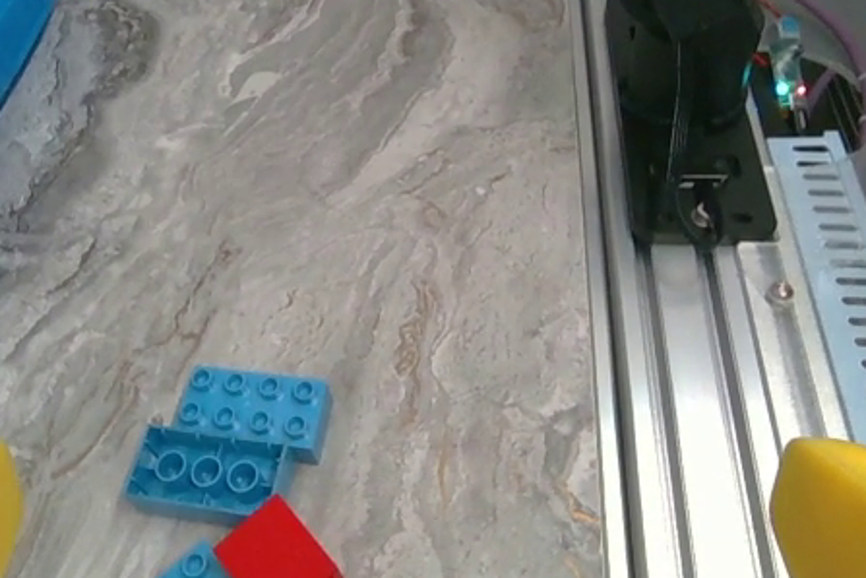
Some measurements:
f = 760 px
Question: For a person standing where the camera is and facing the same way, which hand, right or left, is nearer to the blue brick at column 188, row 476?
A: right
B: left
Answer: B

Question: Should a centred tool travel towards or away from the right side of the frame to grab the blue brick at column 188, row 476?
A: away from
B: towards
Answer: A

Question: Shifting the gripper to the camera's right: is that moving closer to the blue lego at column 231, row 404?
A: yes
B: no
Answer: B

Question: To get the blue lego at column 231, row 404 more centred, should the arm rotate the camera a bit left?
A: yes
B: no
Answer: A

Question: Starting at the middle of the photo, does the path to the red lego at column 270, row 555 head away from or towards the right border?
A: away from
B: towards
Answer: A

